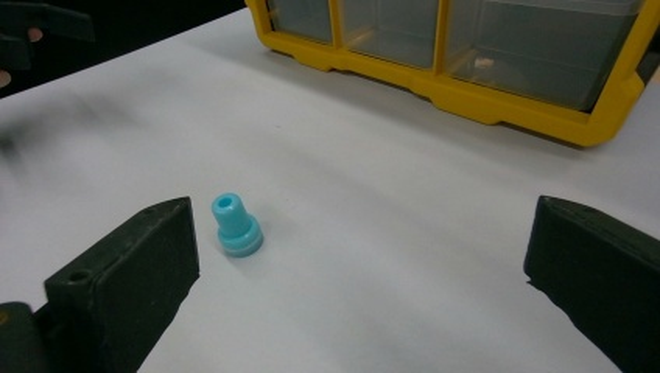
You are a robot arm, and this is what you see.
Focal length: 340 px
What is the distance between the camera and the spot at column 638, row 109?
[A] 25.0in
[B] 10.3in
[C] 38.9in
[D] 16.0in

[B] 10.3in

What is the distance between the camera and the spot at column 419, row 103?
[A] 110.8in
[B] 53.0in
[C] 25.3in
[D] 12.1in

[D] 12.1in

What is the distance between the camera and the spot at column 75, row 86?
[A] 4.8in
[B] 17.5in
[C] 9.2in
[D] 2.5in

[B] 17.5in

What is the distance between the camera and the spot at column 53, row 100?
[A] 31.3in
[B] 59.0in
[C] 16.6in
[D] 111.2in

[C] 16.6in

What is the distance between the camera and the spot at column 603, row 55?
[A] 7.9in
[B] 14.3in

[A] 7.9in

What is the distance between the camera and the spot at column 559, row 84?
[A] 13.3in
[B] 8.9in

[B] 8.9in

